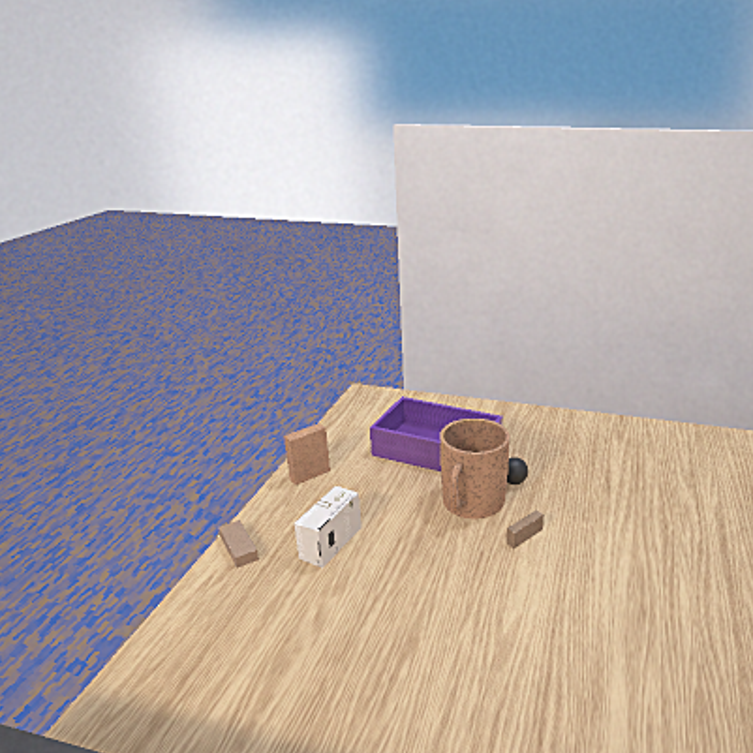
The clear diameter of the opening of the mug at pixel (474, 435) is 83 mm.
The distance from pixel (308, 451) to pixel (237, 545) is 181 mm.
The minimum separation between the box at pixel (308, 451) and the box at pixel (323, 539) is 110 mm.
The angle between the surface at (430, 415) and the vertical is 1°.
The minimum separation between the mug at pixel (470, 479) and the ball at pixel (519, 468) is 8 mm.
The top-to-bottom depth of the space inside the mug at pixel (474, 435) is 100 mm.
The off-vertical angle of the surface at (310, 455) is 0°.
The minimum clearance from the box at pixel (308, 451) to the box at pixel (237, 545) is 112 mm.
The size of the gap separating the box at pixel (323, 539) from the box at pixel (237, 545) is 50 mm.
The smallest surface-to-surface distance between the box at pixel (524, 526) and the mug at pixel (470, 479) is 50 mm.
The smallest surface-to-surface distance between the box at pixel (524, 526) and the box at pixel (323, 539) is 190 mm.
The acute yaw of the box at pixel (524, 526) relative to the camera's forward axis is 54°.
